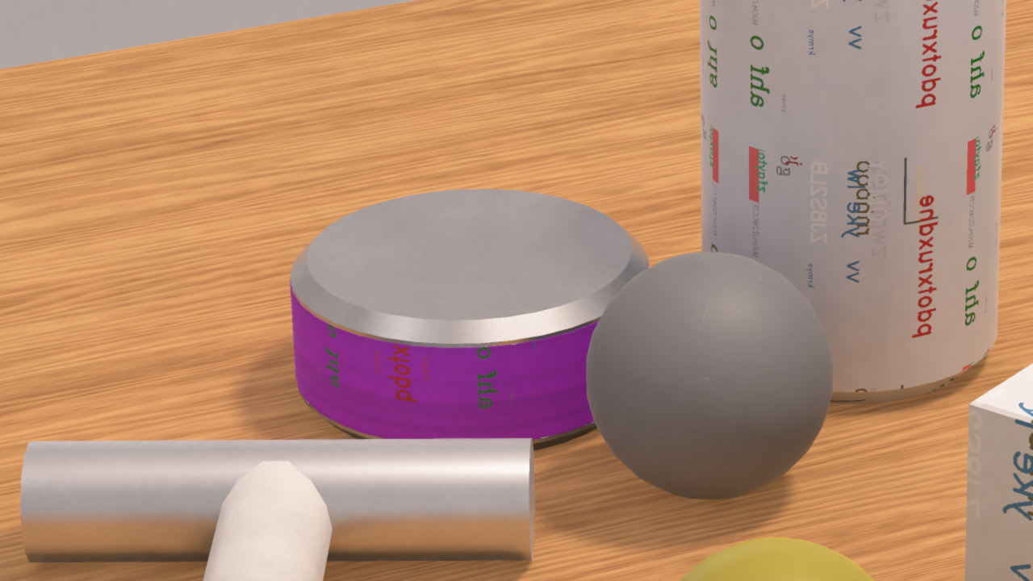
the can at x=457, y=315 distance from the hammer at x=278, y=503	8cm
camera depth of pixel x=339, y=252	89cm
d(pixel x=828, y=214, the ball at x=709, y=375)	7cm
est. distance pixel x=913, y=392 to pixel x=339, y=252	14cm
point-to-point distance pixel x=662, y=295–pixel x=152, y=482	12cm
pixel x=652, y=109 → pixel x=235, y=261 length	15cm
